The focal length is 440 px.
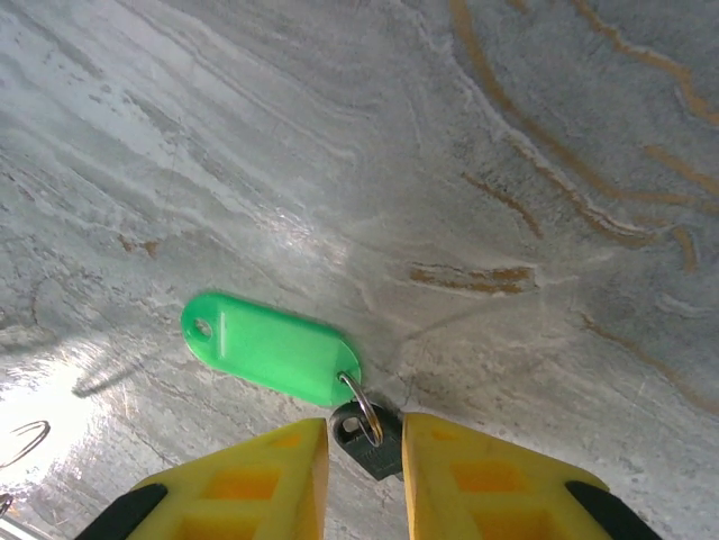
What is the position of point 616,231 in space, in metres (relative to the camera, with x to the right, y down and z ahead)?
(0.044, -0.007, 0.075)

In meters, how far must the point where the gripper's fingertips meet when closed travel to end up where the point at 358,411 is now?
0.012

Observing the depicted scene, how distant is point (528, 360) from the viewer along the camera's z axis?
0.294 feet

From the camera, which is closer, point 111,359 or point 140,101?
point 140,101

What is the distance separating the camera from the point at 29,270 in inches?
4.96

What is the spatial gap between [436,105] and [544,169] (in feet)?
0.070

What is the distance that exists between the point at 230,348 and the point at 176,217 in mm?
35

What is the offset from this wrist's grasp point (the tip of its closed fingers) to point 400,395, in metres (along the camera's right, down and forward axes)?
(0.008, -0.006, 0.010)

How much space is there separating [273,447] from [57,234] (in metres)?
0.087

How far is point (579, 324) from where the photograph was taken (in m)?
0.083

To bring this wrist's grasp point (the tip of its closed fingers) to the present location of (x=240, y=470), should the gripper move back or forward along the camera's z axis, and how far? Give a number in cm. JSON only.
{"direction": "back", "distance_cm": 2.1}

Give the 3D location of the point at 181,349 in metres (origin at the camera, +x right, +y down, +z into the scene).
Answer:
(-0.049, 0.022, 0.119)

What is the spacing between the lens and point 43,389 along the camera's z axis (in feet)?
0.486

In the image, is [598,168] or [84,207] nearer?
[598,168]

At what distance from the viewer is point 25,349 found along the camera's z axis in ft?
0.466

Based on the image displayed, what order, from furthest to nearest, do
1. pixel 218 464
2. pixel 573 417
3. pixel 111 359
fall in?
1. pixel 111 359
2. pixel 573 417
3. pixel 218 464

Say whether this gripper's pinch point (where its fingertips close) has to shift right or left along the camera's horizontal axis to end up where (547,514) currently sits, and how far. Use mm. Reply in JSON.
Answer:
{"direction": "right", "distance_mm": 24}

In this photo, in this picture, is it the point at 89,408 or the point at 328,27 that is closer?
the point at 328,27

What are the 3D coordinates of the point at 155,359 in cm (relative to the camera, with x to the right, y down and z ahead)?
(-5.9, 2.5, 12.4)

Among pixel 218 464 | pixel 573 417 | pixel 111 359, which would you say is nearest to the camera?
pixel 218 464

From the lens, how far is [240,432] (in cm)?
12.6

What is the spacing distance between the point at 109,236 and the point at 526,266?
0.327ft

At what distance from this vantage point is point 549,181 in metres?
0.075

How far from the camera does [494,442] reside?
0.076 metres

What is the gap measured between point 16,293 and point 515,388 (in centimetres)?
14.4

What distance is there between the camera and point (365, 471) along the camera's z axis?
0.117 m
